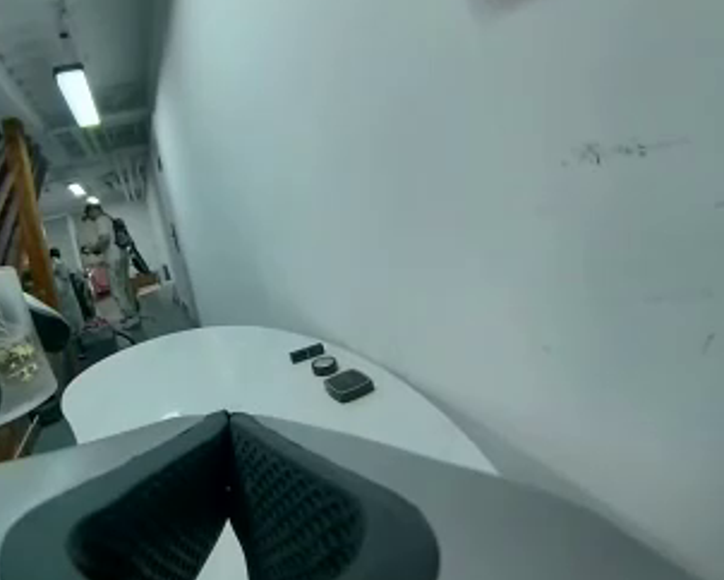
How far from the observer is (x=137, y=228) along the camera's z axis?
3685 millimetres

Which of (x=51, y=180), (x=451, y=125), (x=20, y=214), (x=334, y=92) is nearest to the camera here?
(x=451, y=125)

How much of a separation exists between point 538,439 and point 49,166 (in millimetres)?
4663

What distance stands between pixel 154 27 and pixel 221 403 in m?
2.40

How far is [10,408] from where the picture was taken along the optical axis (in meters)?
0.11

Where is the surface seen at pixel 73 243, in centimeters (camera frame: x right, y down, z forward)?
(-320.4, -47.3, 318.3)

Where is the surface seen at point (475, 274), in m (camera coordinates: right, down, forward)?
(0.139, -0.017, 0.460)

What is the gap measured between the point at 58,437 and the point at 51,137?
3.02 meters

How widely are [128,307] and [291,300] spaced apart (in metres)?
3.28

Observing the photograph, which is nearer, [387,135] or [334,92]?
[387,135]

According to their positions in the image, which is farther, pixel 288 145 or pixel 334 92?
pixel 288 145

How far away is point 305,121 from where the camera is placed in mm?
670

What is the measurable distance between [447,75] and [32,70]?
3072mm

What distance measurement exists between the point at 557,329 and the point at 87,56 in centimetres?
311.9

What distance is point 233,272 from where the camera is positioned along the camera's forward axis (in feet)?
5.03

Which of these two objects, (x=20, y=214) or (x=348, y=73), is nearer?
(x=348, y=73)

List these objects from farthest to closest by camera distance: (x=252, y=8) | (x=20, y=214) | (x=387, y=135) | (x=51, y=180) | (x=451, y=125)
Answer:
(x=51, y=180)
(x=20, y=214)
(x=252, y=8)
(x=387, y=135)
(x=451, y=125)

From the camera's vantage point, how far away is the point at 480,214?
0.43 metres

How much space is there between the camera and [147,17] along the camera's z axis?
1.72m

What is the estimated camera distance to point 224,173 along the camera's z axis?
1258mm

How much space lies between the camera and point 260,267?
117.6 cm

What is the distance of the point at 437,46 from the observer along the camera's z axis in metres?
0.38

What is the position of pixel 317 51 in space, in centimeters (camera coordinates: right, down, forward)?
(-5.5, -41.5, 55.9)
